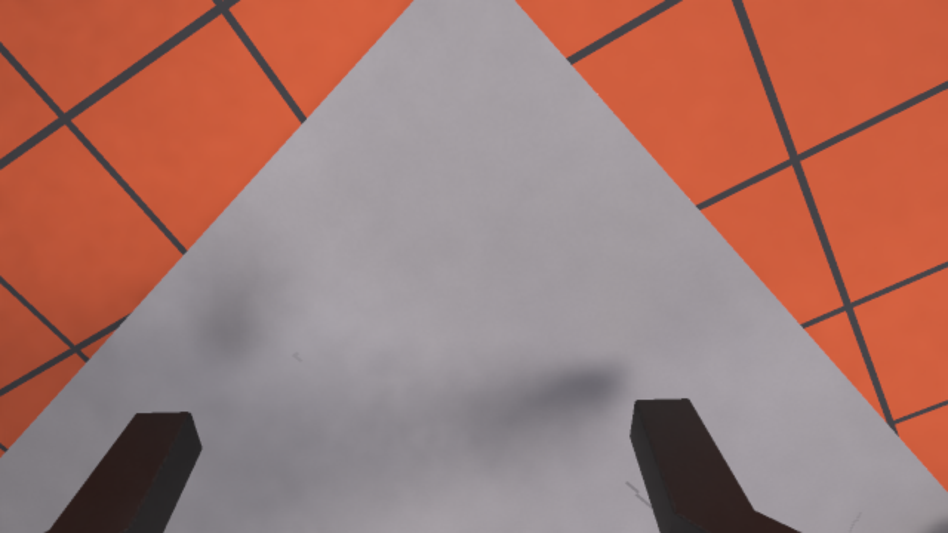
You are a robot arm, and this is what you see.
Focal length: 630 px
Q: From the fingertips, how far forward (along the gripper axis) is the spot at (796, 12) in centimetres?
A: Around 1.5cm.
Q: Is the robot's tool lined up with the spot at (5, 153), allowing 3.6cm of error?
A: No.
Q: What would it take, sideways and vertically, for the arm to point at the spot at (796, 12) in centimetres?
A: Right 5.8cm; up 6.6cm.
